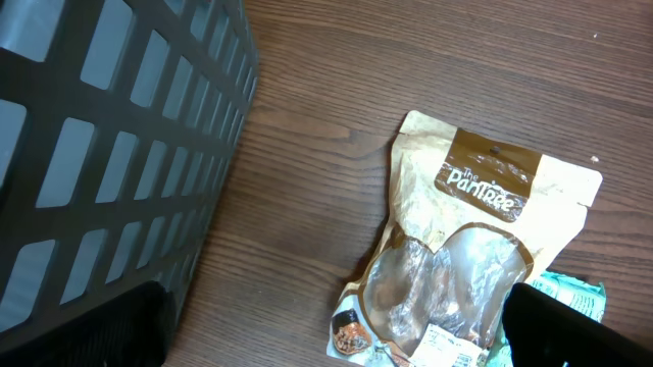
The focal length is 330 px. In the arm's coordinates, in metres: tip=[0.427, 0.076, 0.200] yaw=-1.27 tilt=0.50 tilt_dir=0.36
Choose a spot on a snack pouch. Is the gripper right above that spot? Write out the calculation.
Snack pouch: pixel (584, 296)
Where the gripper would land: (333, 232)
Error right in the picture: about 0.202 m
Error up in the picture: about -0.045 m
Picture right, in the arm's axes = (cos(yaw), sin(yaw)) = (cos(-1.27), sin(-1.27)) = (0.296, -0.955)
Picture up, in the arm's axes = (-sin(yaw), cos(yaw)) = (0.955, 0.296)
Move = error right * picture right + error up * picture up = 0.202 * (0.296, -0.955) + (-0.045) * (0.955, 0.296) = (0.017, -0.206) m
Goal = tip + move = (0.427, 0.076) + (0.017, -0.206) = (0.444, -0.130) m
Length of the move = sqrt(0.017^2 + (-0.206)^2) = 0.207 m
Lined up (within 0.02 m)? 0.207 >= 0.02, so no
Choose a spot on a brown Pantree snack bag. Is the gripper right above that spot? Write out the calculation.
Brown Pantree snack bag: pixel (491, 200)
Where the gripper would land: (333, 232)
Error right in the picture: about 0.126 m
Error up in the picture: about 0.030 m
Picture right, in the arm's axes = (cos(yaw), sin(yaw)) = (cos(-1.27), sin(-1.27)) = (0.296, -0.955)
Picture up, in the arm's axes = (-sin(yaw), cos(yaw)) = (0.955, 0.296)
Move = error right * picture right + error up * picture up = 0.126 * (0.296, -0.955) + 0.030 * (0.955, 0.296) = (0.066, -0.111) m
Goal = tip + move = (0.427, 0.076) + (0.066, -0.111) = (0.493, -0.035) m
Length of the move = sqrt(0.066^2 + (-0.111)^2) = 0.129 m
Lined up (within 0.02 m)? 0.129 >= 0.02, so no
